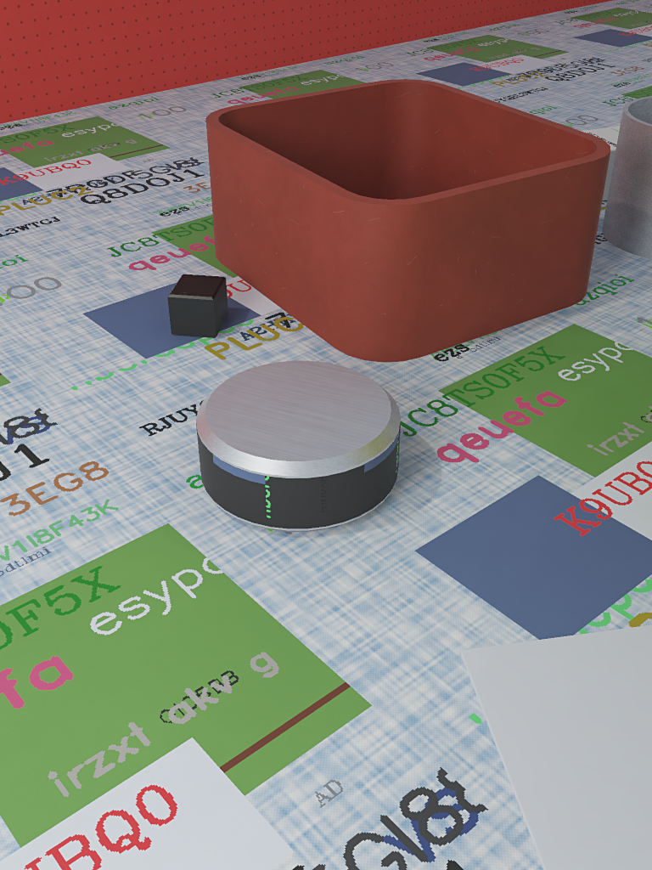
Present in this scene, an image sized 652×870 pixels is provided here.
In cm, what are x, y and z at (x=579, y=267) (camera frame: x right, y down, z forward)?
(14.3, -9.5, 53.3)

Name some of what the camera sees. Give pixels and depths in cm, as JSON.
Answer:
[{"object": "block", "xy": [198, 306], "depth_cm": 50.3}, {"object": "bin", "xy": [412, 247], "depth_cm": 45.8}]

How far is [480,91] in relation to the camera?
933 mm

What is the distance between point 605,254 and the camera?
60.6 centimetres

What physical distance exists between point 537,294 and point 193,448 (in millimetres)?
219

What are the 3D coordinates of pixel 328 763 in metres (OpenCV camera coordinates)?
(0.001, 0.101, 0.289)

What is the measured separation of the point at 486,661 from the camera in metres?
0.320

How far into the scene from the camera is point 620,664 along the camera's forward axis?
0.319m

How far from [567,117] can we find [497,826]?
2.396 feet

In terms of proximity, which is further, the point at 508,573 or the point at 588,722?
the point at 508,573

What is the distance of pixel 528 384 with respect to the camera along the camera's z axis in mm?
474

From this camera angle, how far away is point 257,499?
1.209 ft

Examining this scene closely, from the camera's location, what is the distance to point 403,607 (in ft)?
1.130

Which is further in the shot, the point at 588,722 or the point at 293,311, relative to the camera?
the point at 293,311

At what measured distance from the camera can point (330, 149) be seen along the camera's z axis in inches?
24.76

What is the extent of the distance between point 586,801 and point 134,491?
0.715 feet

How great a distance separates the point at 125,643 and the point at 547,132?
0.389 metres

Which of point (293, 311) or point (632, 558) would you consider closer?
point (632, 558)
